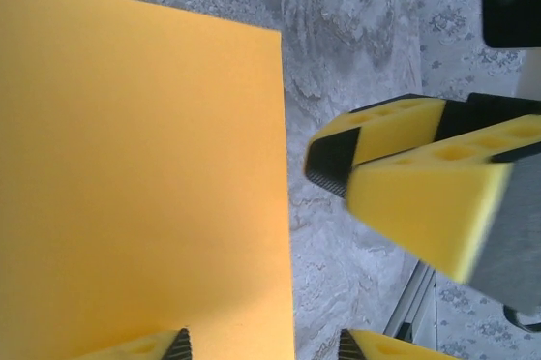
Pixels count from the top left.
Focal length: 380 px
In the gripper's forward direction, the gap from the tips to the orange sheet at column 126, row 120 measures 34 mm.
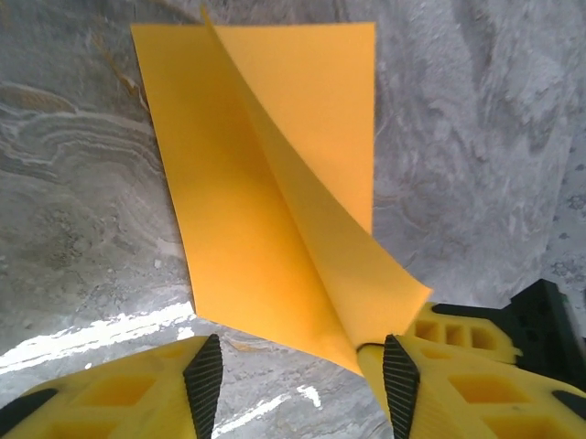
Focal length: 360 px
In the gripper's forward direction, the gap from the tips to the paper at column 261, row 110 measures 60 mm.
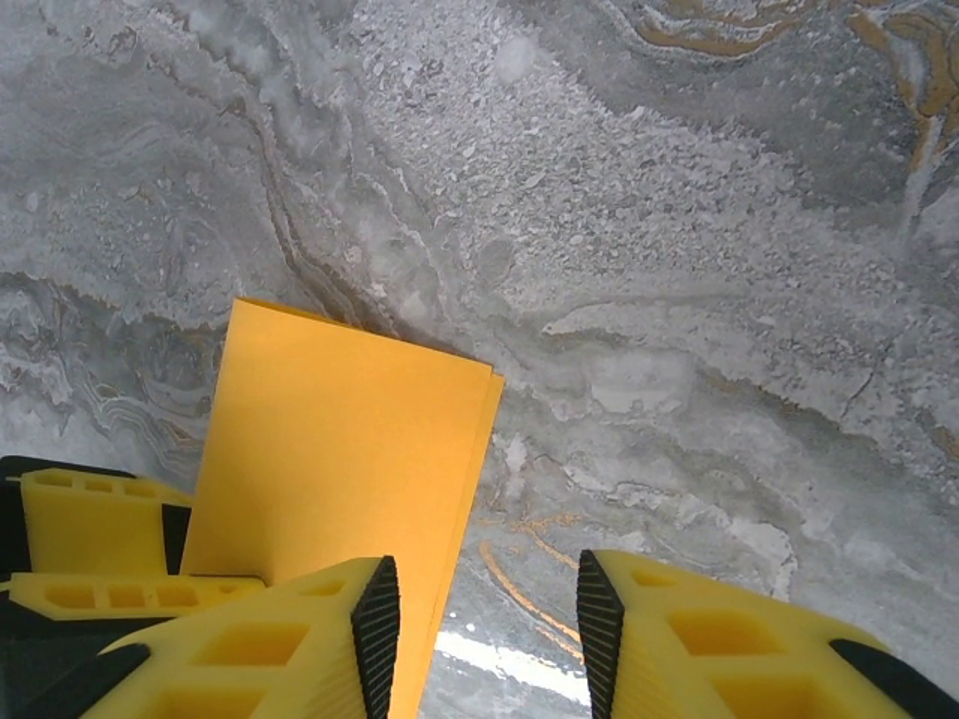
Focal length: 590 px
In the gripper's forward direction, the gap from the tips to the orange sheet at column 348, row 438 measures 77 mm.
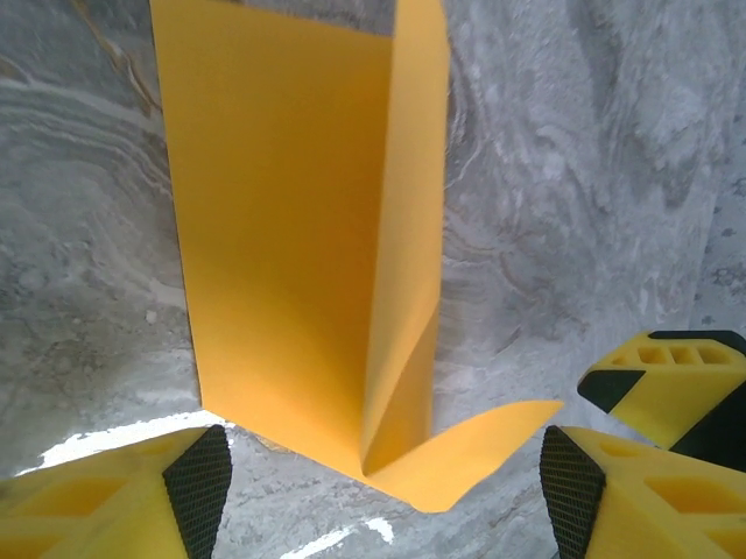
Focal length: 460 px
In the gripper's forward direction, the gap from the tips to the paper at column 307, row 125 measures 58 mm.
